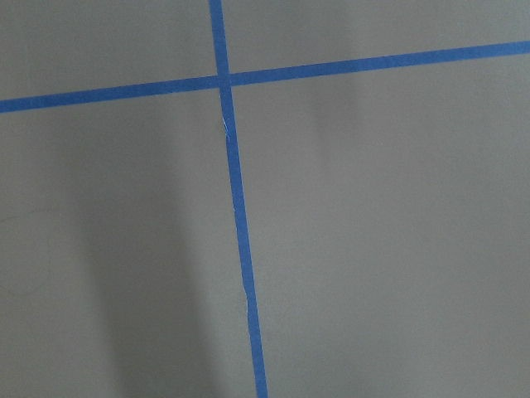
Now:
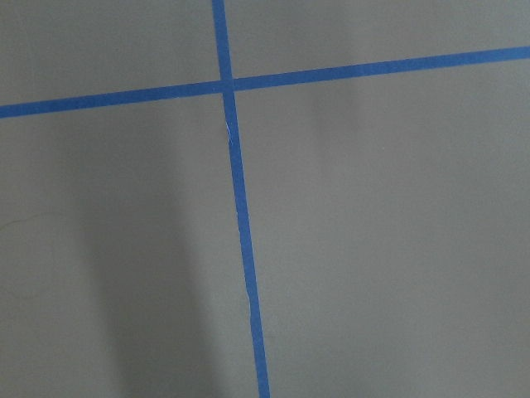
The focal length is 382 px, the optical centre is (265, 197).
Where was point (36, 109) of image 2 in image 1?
[31, 105]
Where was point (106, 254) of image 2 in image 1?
[102, 250]
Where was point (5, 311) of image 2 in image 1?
[1, 308]
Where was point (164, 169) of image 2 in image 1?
[160, 165]
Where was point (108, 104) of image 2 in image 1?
[104, 99]
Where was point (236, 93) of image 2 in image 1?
[233, 88]
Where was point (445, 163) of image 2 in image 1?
[444, 159]
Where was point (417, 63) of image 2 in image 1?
[416, 58]
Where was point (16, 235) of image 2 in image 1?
[12, 231]
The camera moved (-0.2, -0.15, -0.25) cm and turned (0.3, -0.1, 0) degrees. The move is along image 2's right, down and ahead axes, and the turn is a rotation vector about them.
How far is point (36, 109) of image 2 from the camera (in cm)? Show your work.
Same point in image 1: (31, 105)
Lens distortion: small
Corrected for the turn = (31, 105) rotated by (-0.3, 0.1, 0) degrees = (32, 107)
Parallax in x = 32 - 36 = -4 px, too small to triangulate
Depth by eye: about 31.8 cm
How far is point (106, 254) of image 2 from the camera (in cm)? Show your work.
Same point in image 1: (102, 250)
Lens distortion: small
Corrected for the turn = (102, 250) rotated by (-0.3, 0.1, 0) degrees = (103, 252)
Parallax in x = 103 - 106 = -3 px, too small to triangulate
Depth by eye: about 33.6 cm
